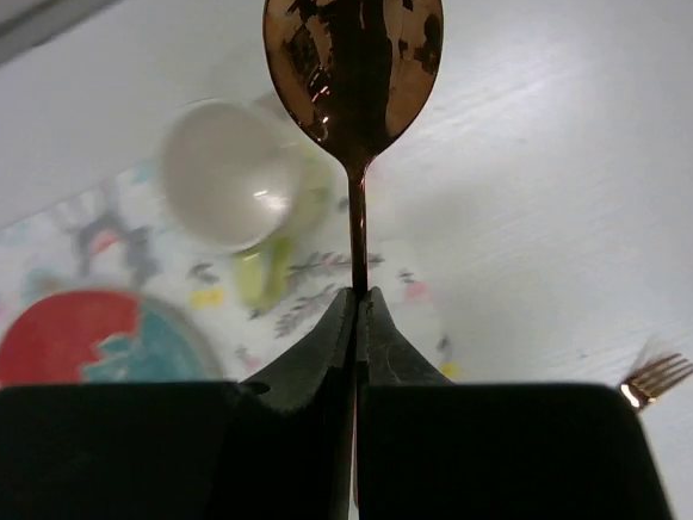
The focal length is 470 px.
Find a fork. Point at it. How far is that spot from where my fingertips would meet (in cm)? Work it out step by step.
Where the fingertips would meet: pixel (361, 298), depth ≈ 14.9 cm
Fork: pixel (642, 388), depth ≈ 32.6 cm
Forward = object depth - fingertip depth = 32.6 - 14.9 = 17.7 cm
Right of the fingertips ≈ 19.0 cm
Down from the fingertips ≈ 8.6 cm
Distance = sqrt(forward^2 + right^2 + down^2) = sqrt(17.7^2 + 19.0^2 + 8.6^2) = 27.4 cm
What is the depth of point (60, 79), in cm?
38.1
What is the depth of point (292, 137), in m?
0.35
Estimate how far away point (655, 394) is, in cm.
32.5
